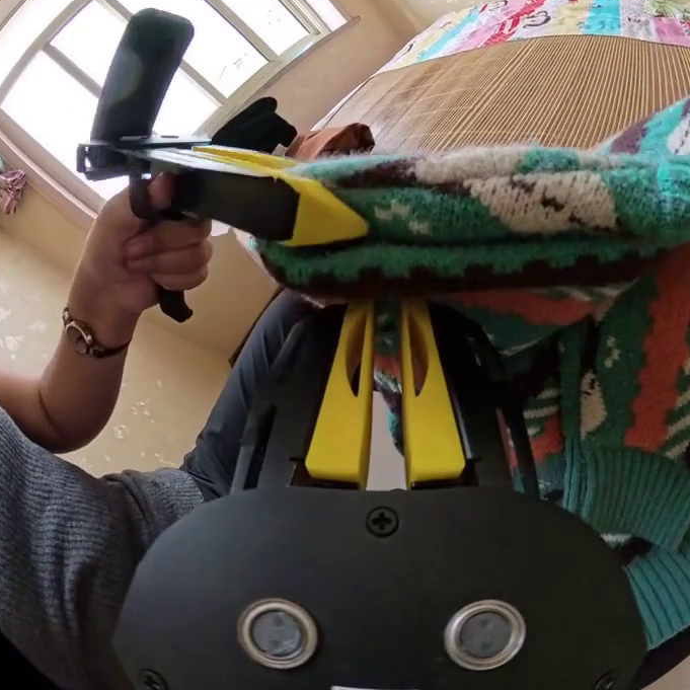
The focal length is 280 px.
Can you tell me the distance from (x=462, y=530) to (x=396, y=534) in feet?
0.041

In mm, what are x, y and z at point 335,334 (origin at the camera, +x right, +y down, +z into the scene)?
(-3, -3, 96)

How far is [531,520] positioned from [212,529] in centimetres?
6.3

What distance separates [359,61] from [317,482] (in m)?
2.118

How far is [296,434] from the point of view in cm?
7.2

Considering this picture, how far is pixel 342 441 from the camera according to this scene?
0.230 feet

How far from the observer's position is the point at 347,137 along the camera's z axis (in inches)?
22.55

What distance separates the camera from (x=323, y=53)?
1.134 meters

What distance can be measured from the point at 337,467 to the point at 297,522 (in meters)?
0.018

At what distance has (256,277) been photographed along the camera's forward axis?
1.768 meters

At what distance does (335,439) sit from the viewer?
7.1 centimetres

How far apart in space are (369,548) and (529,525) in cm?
3.1

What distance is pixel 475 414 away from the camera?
0.230 feet

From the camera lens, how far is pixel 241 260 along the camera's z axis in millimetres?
1686

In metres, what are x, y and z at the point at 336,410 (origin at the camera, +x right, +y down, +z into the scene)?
(-0.002, 0.018, 0.077)

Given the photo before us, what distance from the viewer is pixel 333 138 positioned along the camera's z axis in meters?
0.569

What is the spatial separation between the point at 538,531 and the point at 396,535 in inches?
1.11

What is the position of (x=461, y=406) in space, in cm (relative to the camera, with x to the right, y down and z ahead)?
(3.1, 1.8, 7.3)
